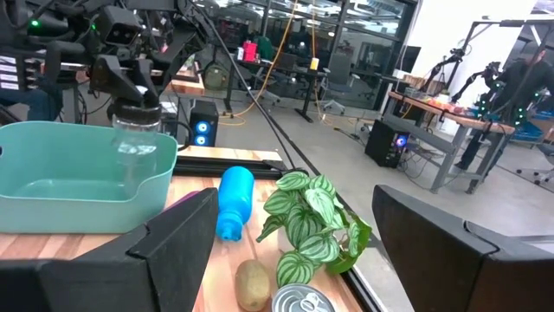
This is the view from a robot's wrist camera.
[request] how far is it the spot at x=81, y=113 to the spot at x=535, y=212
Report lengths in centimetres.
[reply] About 424.4 cm, straight-line.
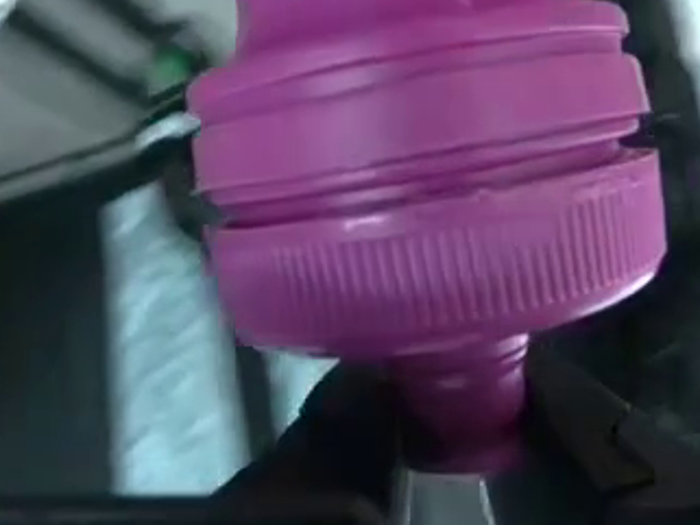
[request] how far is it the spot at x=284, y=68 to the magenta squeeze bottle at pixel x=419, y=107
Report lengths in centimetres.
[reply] About 1.4 cm, straight-line.
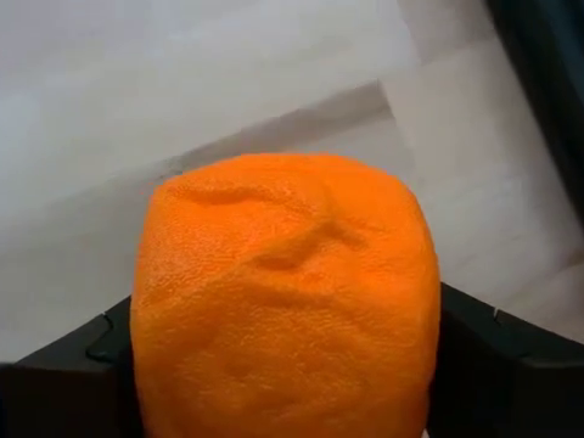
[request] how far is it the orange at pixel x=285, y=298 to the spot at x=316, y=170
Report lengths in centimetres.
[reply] About 2.8 cm, straight-line.
